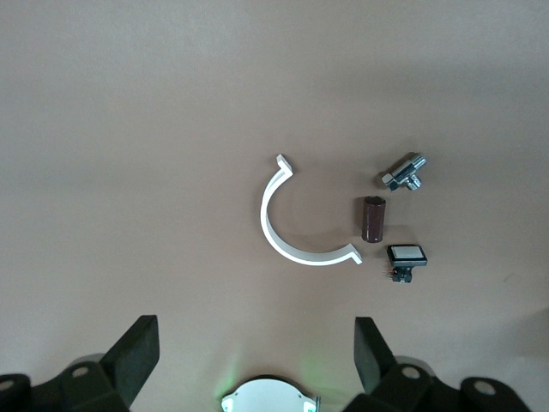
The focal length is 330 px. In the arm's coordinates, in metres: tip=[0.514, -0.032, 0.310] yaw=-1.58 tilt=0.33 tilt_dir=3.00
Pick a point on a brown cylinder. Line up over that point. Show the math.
Brown cylinder: at (374, 203)
Spot straight below the gripper: (278, 167)
Error right in the picture: about 0.129 m
Error up in the picture: about -0.053 m
Picture right, in the arm's axes = (cos(yaw), sin(yaw)) = (cos(-1.58), sin(-1.58)) = (-0.009, -1.000)
Picture up, in the arm's axes = (-sin(yaw), cos(yaw)) = (1.000, -0.009)
Move = error right * picture right + error up * picture up = 0.129 * (-0.009, -1.000) + (-0.053) * (1.000, -0.009) = (-0.054, -0.129) m
Goal = tip + move = (0.514, -0.032) + (-0.054, -0.129) = (0.460, -0.161) m
Distance to move = sqrt((-0.054)^2 + (-0.129)^2) = 0.140 m
Lined up to begin with (within 0.02 m)? 0.140 >= 0.02, so no
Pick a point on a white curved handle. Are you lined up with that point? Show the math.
White curved handle: at (347, 252)
Spot straight below the gripper: (278, 167)
Error right in the picture: about 0.099 m
Error up in the picture: about -0.132 m
Picture right, in the arm's axes = (cos(yaw), sin(yaw)) = (cos(-1.58), sin(-1.58)) = (-0.009, -1.000)
Picture up, in the arm's axes = (-sin(yaw), cos(yaw)) = (1.000, -0.009)
Move = error right * picture right + error up * picture up = 0.099 * (-0.009, -1.000) + (-0.132) * (1.000, -0.009) = (-0.133, -0.098) m
Goal = tip + move = (0.514, -0.032) + (-0.133, -0.098) = (0.381, -0.130) m
Distance to move = sqrt((-0.133)^2 + (-0.098)^2) = 0.165 m
Lined up (within 0.02 m)? 0.165 >= 0.02, so no
